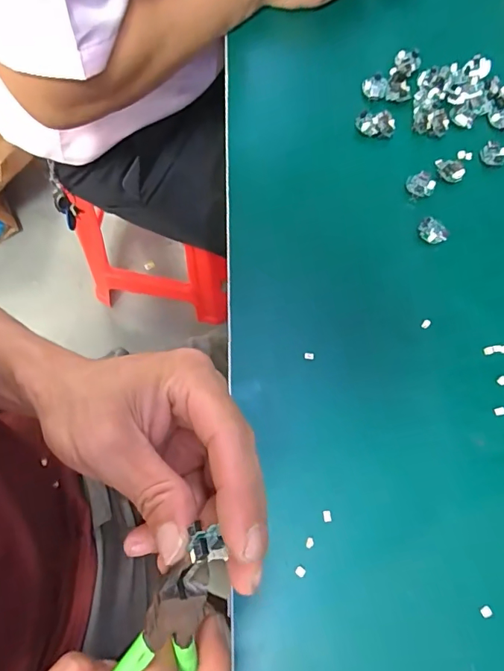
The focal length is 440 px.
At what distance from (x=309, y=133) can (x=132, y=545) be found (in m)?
0.407

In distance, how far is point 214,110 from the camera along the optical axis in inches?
22.18

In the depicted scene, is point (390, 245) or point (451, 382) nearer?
point (451, 382)

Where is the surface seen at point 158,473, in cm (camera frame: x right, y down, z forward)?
(-4.1, 6.1, 19.1)

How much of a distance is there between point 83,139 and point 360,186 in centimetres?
34.1

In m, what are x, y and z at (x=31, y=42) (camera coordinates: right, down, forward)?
(-0.166, -0.219, 0.337)

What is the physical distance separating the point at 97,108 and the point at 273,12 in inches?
8.48

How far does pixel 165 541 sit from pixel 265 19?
1.653ft

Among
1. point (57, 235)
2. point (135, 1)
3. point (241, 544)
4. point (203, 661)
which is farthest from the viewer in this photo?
point (57, 235)

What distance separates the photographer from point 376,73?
1.436 ft

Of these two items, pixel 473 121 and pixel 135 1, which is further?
pixel 473 121

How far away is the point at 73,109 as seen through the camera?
39.0 centimetres

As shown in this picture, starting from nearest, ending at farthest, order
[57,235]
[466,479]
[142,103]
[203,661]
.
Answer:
[203,661] → [466,479] → [142,103] → [57,235]

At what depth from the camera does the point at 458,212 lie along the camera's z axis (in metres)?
0.403

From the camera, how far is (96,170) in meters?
0.613

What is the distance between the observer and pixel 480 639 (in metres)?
0.291

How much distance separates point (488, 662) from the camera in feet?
0.942

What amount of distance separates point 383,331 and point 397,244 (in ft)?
0.271

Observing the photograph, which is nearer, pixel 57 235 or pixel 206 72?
pixel 206 72

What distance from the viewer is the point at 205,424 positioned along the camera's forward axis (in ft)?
0.591

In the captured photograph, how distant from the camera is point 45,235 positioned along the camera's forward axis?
1.187 m

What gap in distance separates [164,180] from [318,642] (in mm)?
534

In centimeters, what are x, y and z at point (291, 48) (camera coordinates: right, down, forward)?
(3.9, -29.0, 46.7)
